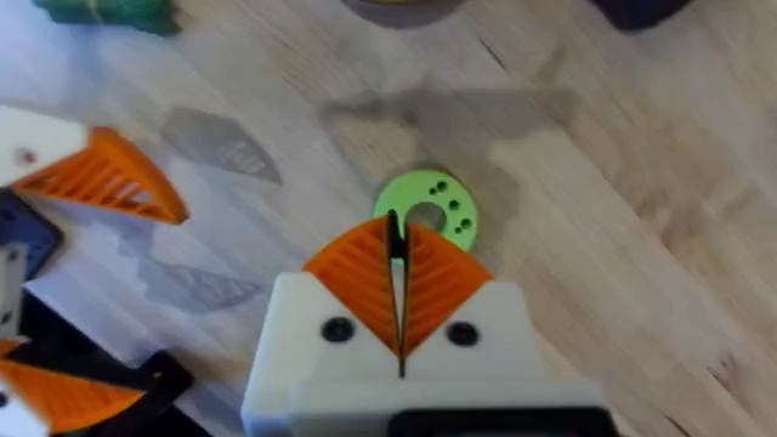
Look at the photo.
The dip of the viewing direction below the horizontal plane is 75 degrees.
